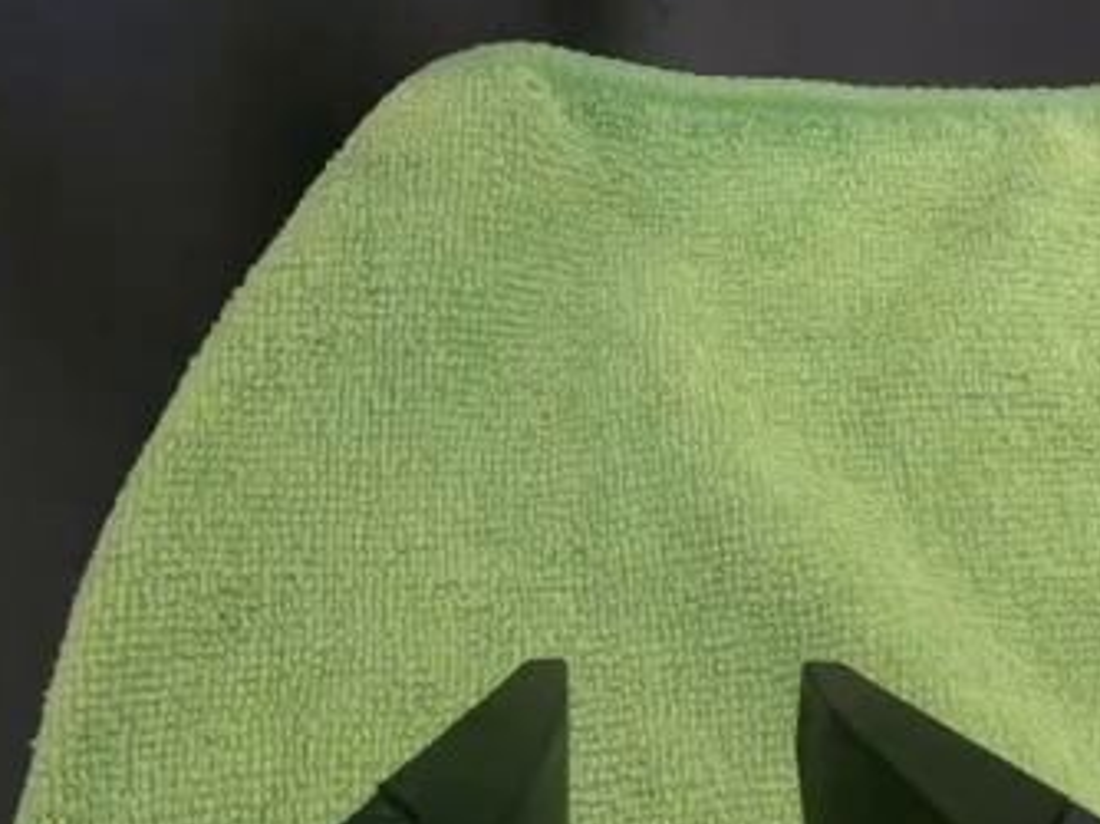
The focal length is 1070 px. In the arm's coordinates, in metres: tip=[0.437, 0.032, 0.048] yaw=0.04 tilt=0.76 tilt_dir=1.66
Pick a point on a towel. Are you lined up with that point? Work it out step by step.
Towel: pixel (1085, 407)
Where the gripper would land if lowered vertically: (683, 780)
Gap right in the picture ≈ 0.069 m
Gap up in the picture ≈ 0.061 m
Picture right, in the arm's axes = (cos(yaw), sin(yaw)) = (cos(0.04), sin(0.04)) = (0.999, 0.040)
Picture up, in the arm's axes = (-sin(yaw), cos(yaw)) = (-0.040, 0.999)
Move = gap right * picture right + gap up * picture up = 0.069 * (0.999, 0.040) + 0.061 * (-0.040, 0.999) = (0.066, 0.064) m
New position = tip + move = (0.437, 0.032) + (0.066, 0.064) = (0.503, 0.096) m
Distance to move = sqrt(0.066^2 + 0.064^2) = 0.092 m
Lined up (within 0.02 m)? 0.092 >= 0.02, so no
